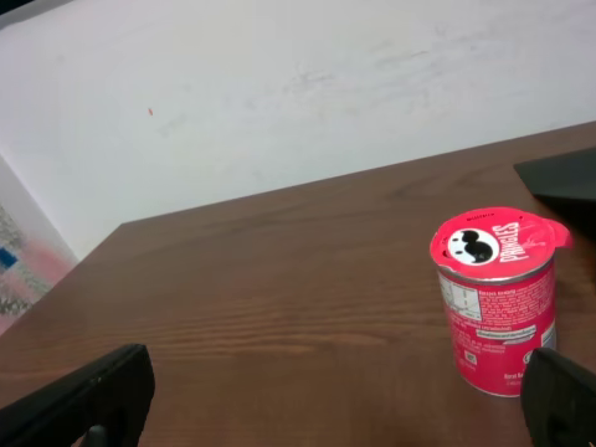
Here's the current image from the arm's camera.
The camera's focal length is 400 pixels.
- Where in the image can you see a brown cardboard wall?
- This image doesn't seem to have a brown cardboard wall in it.
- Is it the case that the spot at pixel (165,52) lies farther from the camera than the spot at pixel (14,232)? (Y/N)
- N
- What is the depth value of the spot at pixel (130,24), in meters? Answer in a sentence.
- The spot at pixel (130,24) is at a depth of 0.626 m.
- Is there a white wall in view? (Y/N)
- Y
